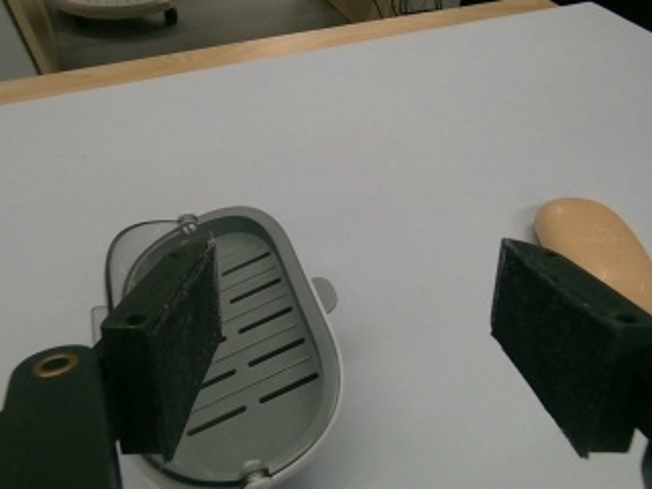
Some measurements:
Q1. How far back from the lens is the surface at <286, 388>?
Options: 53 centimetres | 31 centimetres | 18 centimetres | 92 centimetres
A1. 18 centimetres

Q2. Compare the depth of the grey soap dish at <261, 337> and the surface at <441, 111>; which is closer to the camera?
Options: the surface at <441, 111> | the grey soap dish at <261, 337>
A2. the grey soap dish at <261, 337>

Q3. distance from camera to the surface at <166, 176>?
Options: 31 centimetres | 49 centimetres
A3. 31 centimetres

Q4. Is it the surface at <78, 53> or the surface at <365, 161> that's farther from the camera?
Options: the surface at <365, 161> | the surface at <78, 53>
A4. the surface at <78, 53>

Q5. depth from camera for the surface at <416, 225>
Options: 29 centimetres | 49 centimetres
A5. 29 centimetres

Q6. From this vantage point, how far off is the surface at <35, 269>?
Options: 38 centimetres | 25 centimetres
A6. 25 centimetres

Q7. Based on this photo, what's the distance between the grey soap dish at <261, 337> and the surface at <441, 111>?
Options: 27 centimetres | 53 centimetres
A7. 27 centimetres

